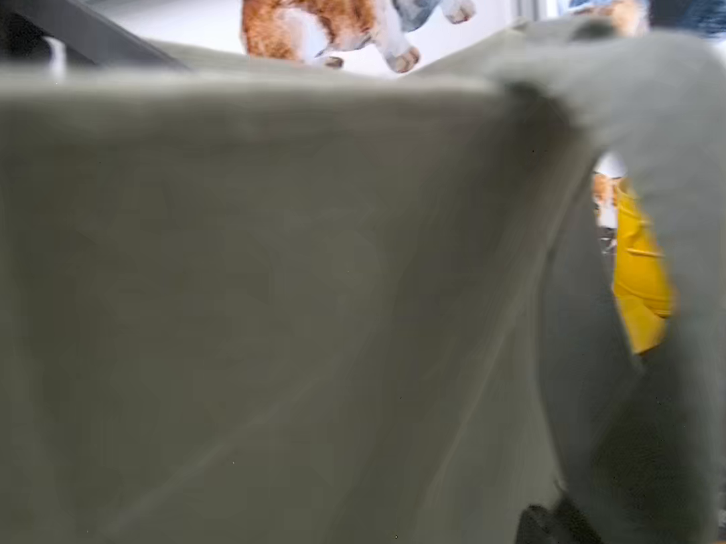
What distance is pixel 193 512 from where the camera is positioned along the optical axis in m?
0.066

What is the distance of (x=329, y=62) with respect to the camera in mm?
561

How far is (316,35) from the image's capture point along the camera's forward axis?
0.543 meters

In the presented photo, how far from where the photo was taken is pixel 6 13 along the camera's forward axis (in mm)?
94

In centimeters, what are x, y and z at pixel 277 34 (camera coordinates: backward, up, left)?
(-52.8, 26.1, 10.1)

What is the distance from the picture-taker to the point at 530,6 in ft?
2.015

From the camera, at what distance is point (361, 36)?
56.3 cm

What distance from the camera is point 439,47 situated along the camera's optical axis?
0.604 m

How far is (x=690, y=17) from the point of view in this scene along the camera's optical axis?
0.460 metres

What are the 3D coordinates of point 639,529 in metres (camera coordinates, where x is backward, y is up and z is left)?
(-0.063, -0.034, -0.039)

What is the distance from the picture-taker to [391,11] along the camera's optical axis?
565 mm
